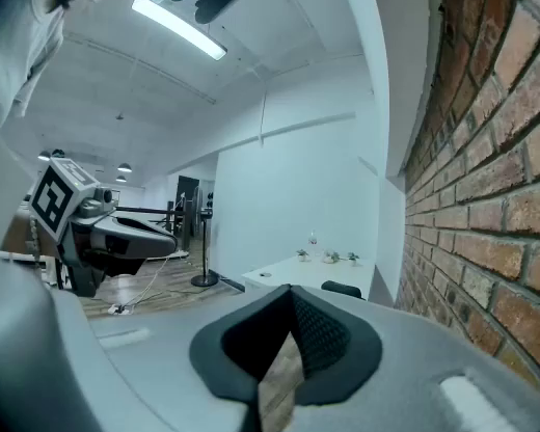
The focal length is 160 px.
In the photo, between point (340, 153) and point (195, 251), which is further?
point (195, 251)

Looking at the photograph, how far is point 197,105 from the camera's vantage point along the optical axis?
2882 millimetres

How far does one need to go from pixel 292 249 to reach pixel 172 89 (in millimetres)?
3675

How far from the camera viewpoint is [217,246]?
8.138 ft

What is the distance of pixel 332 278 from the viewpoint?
748 millimetres

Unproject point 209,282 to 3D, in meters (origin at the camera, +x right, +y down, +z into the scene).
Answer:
(-0.920, 0.998, 2.223)

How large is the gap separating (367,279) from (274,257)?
1.047 meters

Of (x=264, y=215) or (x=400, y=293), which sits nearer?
(x=400, y=293)

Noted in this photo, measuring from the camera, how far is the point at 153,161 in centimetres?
418.3

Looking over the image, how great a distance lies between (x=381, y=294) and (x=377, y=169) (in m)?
0.889

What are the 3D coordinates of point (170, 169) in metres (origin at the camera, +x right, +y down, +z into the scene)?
(-2.856, -1.273, 4.063)

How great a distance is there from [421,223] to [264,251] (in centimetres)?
149.9

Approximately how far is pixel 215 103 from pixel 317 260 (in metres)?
3.531

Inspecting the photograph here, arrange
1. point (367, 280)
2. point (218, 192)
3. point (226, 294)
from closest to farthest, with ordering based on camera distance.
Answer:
point (367, 280) → point (226, 294) → point (218, 192)

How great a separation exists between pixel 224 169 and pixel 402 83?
2.474 meters

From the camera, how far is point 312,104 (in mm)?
1335

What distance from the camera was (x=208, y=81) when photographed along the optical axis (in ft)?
7.154

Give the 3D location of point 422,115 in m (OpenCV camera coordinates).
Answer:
(0.477, -0.321, 0.303)

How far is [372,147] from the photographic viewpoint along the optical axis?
37.54 inches

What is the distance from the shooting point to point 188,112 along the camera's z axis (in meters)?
3.148

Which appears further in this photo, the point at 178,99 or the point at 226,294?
the point at 178,99

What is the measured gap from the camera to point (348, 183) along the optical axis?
1134 mm

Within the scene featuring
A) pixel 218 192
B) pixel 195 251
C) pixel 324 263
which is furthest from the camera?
pixel 195 251
